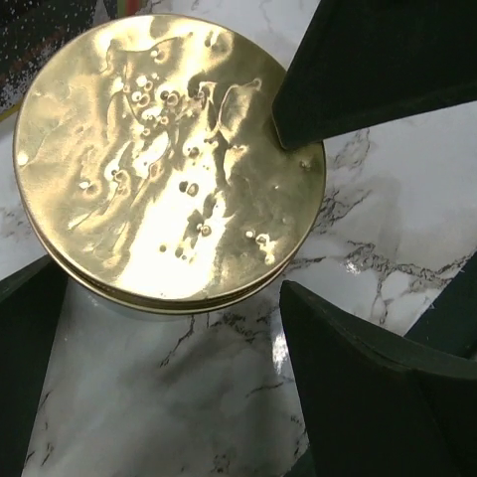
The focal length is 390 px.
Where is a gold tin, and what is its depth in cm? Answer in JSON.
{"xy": [165, 196], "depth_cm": 9.7}
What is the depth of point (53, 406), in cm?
13.9
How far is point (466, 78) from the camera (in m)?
0.070
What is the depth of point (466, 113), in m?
0.210
